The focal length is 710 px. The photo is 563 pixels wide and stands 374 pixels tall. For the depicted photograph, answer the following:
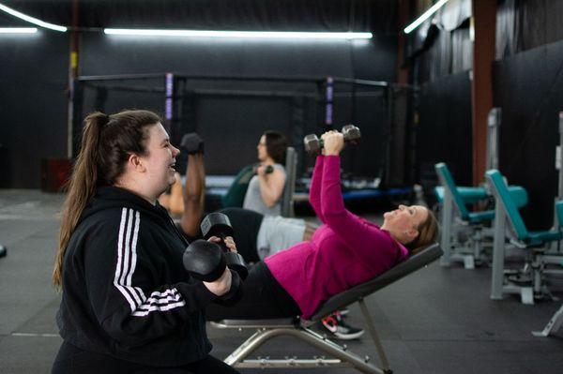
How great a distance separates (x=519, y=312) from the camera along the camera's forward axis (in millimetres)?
4391

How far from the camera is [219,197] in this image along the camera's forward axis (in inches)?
360

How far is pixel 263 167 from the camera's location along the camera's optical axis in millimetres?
4332

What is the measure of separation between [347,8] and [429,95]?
1998mm

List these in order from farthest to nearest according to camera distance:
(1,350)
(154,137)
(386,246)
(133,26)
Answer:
(133,26) → (1,350) → (386,246) → (154,137)

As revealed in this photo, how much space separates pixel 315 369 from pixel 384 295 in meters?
1.75

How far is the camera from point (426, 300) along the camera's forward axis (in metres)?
4.74

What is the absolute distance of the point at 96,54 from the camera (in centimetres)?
1296

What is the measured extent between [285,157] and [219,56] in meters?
8.92

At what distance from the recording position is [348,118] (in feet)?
40.7

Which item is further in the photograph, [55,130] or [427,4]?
[55,130]

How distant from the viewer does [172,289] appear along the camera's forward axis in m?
1.47

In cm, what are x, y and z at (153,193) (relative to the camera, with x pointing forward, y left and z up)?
(159, 29, -1)

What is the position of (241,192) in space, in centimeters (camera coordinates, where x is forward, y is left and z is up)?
(447, 25, -4)

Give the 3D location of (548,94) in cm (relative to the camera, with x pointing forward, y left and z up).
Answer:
(663, -251, 87)

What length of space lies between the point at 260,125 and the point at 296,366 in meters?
9.43

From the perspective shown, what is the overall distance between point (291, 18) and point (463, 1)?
351 cm

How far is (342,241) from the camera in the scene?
2.83 meters

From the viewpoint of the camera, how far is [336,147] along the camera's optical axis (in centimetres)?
275

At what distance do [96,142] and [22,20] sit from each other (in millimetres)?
10801

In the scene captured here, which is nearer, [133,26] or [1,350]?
[1,350]

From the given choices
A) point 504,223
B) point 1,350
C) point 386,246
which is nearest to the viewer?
point 386,246

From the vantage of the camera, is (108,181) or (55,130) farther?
(55,130)
